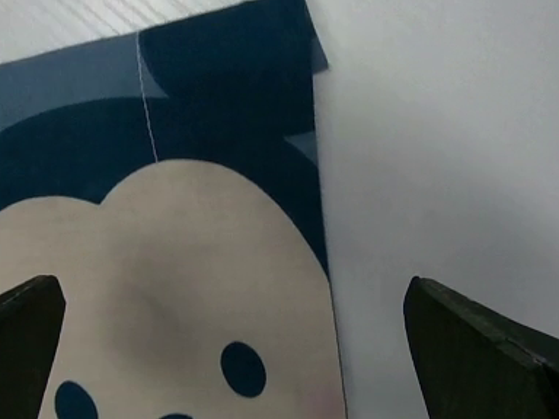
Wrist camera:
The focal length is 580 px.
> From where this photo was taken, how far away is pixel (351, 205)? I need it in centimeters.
17.6 cm
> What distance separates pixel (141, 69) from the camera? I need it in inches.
6.6 in
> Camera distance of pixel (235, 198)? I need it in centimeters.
17.5 cm
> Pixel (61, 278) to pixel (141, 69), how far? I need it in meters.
0.070 m
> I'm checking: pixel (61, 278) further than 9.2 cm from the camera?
yes
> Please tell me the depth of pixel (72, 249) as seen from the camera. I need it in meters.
0.175 m
